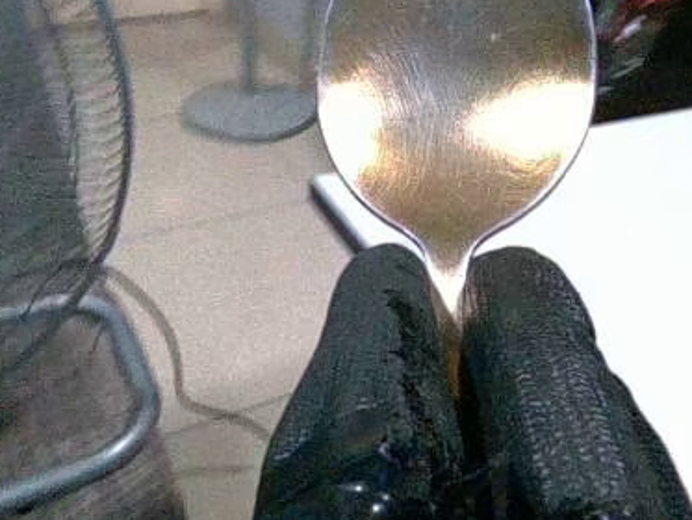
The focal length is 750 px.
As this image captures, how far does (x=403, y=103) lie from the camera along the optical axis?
0.114 metres

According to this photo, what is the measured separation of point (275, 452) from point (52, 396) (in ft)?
2.118

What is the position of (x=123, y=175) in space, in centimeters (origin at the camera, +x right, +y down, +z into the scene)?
(-15.0, -5.8, 51.8)

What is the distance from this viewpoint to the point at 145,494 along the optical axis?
601 millimetres

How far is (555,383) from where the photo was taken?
6.5cm

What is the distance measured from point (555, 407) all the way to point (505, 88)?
61 mm

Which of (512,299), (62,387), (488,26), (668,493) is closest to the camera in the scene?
(668,493)

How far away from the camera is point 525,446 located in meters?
0.062

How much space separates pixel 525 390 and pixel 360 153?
0.059m

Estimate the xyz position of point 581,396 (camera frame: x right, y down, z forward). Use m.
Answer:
(0.020, 0.012, 0.064)

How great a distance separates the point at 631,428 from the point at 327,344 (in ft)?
0.094

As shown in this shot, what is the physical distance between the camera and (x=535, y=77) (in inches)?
4.30

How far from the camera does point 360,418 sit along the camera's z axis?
0.062 meters

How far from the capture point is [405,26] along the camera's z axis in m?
0.114

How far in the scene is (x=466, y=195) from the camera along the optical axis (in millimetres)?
112

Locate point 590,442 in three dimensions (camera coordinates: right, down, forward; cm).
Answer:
(2.0, 1.5, 6.0)

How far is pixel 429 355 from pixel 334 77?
59 mm

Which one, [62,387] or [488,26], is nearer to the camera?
[488,26]

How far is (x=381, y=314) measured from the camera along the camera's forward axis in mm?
76

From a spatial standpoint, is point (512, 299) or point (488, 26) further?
point (488, 26)

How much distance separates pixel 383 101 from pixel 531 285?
4.4 centimetres

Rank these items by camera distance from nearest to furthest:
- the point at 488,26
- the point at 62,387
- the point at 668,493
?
1. the point at 668,493
2. the point at 488,26
3. the point at 62,387
